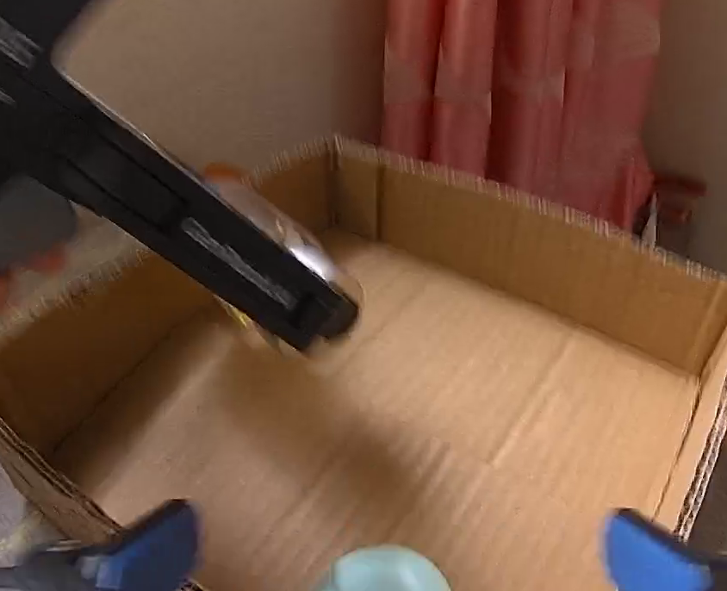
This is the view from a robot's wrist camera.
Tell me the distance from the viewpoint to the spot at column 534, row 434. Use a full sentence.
The spot at column 534, row 434 sits 10.9 inches from the camera.

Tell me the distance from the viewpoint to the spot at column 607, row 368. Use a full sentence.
The spot at column 607, row 368 sits 12.3 inches from the camera.

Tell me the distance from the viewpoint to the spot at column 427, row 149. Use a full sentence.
The spot at column 427, row 149 sits 26.0 inches from the camera.

